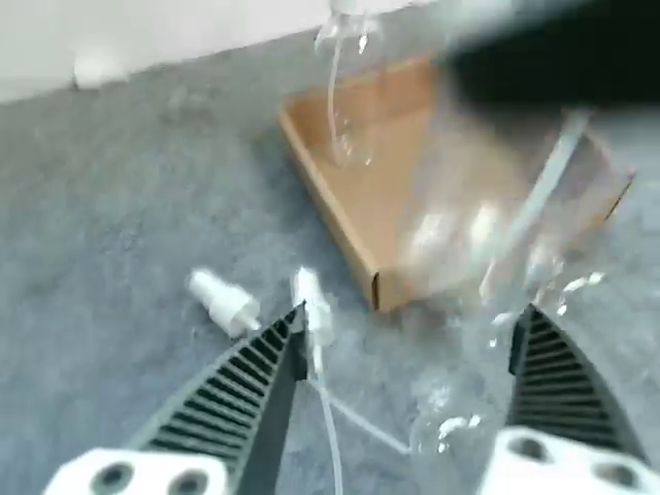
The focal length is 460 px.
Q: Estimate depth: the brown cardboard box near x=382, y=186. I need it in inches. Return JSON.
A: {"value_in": 12.1}
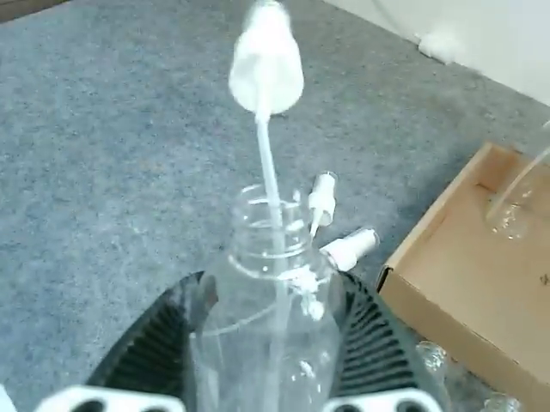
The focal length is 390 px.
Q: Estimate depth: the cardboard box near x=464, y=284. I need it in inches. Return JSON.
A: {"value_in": 10.4}
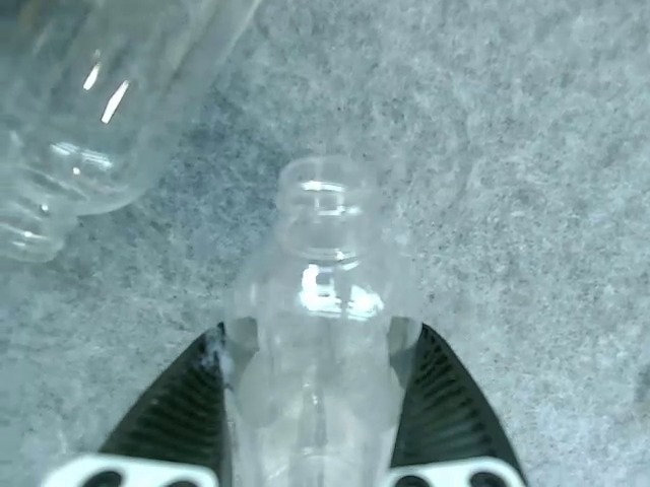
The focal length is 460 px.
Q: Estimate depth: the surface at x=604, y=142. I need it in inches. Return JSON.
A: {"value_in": 6.1}
